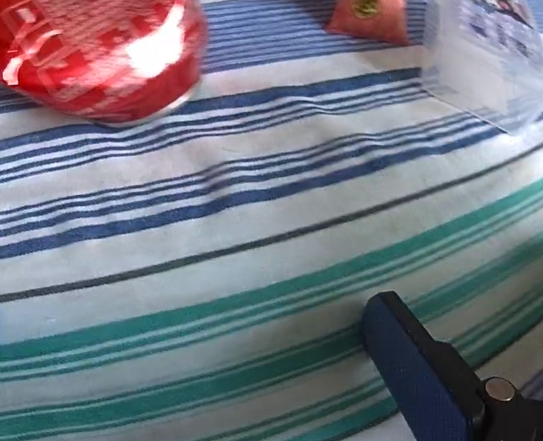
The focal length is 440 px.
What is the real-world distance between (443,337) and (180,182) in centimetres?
9.5

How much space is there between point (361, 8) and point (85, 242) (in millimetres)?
152

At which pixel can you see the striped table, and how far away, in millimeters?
(182, 199), 131 millimeters

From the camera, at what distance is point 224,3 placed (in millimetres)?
188

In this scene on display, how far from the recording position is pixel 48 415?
9.2 cm

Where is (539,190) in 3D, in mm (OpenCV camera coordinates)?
(118, -9, 163)

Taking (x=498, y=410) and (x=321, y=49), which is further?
(x=321, y=49)

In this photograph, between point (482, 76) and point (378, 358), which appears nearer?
point (378, 358)

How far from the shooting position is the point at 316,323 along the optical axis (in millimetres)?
119

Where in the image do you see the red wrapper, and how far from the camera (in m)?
(90, 3), 0.111 m

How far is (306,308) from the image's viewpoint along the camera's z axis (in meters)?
0.121

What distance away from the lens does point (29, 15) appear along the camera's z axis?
10.2 cm

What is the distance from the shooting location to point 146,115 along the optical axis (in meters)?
0.136

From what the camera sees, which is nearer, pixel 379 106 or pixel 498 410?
pixel 498 410

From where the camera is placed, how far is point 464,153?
0.165 meters

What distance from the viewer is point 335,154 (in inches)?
5.90

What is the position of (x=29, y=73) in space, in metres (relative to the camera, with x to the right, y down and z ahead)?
(-0.067, -0.041, 0.104)

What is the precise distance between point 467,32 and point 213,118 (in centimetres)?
11.0
